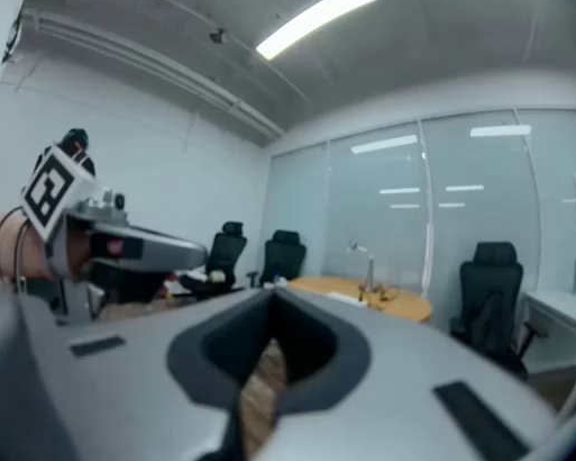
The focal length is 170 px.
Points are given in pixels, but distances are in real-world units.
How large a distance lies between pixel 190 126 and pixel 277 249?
2.138m

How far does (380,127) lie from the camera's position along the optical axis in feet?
5.222

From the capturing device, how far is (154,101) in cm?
145.9

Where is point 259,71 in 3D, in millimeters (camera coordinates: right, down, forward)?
(-417, -2610, 2036)

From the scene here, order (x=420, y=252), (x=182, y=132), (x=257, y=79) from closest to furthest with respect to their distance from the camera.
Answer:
(x=420, y=252), (x=182, y=132), (x=257, y=79)

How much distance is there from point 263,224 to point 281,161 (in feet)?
3.525

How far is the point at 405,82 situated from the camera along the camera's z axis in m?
1.361

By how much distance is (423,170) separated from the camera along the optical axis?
1335 millimetres

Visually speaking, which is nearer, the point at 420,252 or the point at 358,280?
the point at 420,252

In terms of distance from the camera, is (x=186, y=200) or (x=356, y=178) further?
(x=186, y=200)

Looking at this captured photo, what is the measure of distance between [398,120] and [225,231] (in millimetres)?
2516

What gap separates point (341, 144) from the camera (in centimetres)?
192.4

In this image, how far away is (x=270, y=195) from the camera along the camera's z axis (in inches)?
105.43

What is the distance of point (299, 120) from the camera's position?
7.908ft

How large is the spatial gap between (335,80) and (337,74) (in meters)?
0.123

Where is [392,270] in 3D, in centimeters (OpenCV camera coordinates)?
(98.8, 39.5, 149.1)

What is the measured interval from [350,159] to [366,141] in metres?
0.283

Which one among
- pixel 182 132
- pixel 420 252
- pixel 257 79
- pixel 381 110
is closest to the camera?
pixel 420 252

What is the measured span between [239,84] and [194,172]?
1.824m

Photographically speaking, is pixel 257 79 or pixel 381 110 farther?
pixel 257 79

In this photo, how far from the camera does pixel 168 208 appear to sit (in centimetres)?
181.5

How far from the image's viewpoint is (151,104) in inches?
56.48

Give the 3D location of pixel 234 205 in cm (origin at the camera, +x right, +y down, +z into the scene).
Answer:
(-83.4, -38.3, 249.8)
